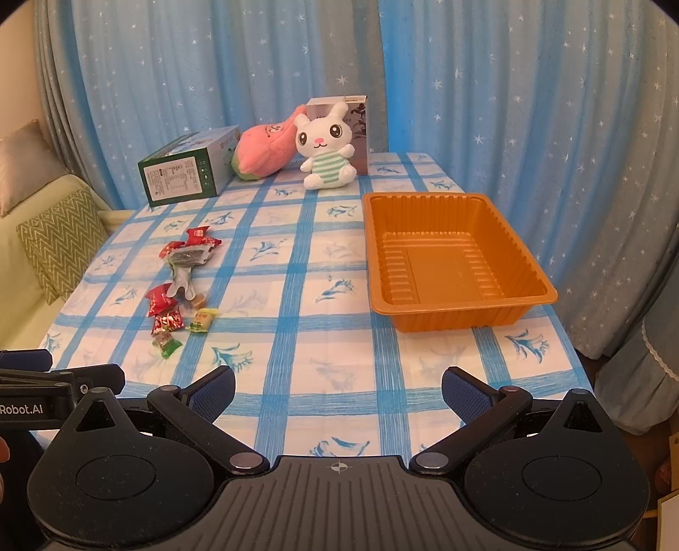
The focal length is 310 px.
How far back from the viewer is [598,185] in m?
0.74

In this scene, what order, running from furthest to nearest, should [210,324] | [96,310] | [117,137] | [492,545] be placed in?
1. [117,137]
2. [96,310]
3. [210,324]
4. [492,545]

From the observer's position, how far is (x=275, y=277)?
1.521 ft

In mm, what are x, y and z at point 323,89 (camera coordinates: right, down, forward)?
(-42, -583, 772)

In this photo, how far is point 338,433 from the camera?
0.28 meters

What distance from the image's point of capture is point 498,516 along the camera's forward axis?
0.04 metres

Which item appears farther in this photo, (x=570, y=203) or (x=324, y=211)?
(x=570, y=203)

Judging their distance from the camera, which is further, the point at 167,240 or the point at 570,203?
the point at 570,203

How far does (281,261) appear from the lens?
19.46 inches

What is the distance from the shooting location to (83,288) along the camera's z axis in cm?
47.4

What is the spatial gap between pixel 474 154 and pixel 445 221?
47.5cm

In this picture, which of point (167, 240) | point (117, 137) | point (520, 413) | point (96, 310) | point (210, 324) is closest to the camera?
point (520, 413)

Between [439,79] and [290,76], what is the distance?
45.3 centimetres

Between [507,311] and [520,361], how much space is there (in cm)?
6.1

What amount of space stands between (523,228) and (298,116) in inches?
31.15

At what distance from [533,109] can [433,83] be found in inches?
11.56

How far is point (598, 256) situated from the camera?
91.3cm

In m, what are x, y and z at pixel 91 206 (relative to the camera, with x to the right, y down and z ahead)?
(-1.122, -0.397, 1.086)

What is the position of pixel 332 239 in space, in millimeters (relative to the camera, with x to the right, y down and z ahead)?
(-10, -91, 529)

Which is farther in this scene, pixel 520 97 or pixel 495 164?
pixel 495 164

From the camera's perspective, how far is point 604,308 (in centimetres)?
96.4

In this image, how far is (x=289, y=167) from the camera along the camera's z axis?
2.697 ft

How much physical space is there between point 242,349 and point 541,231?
1.03 metres
